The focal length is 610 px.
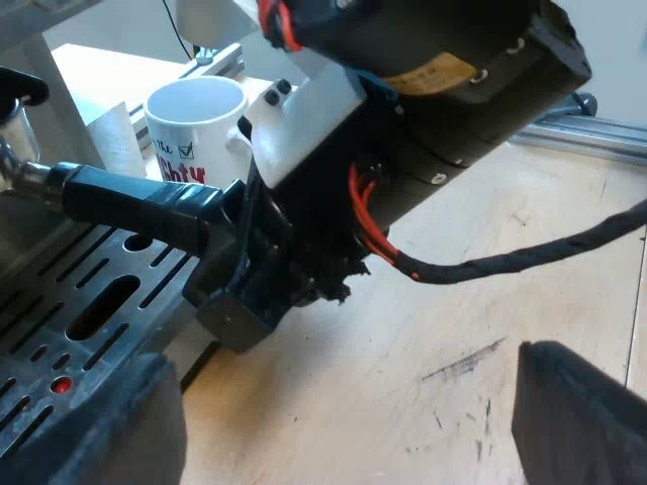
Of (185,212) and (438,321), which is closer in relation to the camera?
(185,212)

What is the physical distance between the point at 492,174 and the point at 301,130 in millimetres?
387

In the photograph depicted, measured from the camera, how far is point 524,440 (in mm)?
116

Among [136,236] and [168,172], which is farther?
[168,172]

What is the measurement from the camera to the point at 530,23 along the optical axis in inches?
6.41

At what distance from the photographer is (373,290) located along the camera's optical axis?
450 mm

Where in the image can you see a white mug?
(197,126)

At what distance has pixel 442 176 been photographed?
0.207 meters

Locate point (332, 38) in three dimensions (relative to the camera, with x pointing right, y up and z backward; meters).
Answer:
(0.000, 0.056, -0.156)

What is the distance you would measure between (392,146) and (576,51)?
0.198 feet

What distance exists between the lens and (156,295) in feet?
1.230

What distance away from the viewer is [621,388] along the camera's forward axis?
0.313 ft

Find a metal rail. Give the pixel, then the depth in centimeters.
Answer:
[596, 136], 56.5 centimeters

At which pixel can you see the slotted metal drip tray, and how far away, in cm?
(72, 313), 36.3 cm

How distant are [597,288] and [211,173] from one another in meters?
0.301

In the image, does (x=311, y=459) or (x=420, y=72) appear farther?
(x=311, y=459)

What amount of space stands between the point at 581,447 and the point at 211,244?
0.626ft

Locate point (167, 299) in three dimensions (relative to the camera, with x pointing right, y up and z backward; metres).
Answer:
(-0.099, -0.025, -0.369)

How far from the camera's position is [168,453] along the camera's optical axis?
11.1 centimetres

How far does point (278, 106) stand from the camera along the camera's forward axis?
21.4cm
